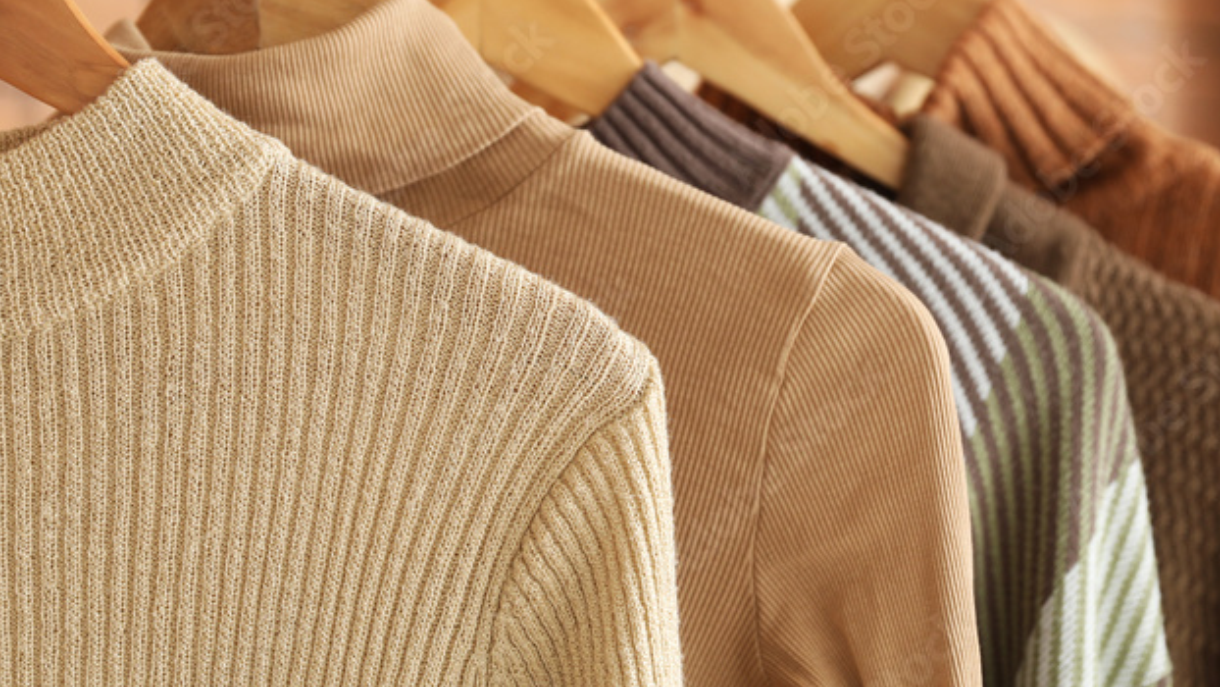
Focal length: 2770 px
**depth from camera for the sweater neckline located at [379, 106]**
The depth is 991 millimeters.

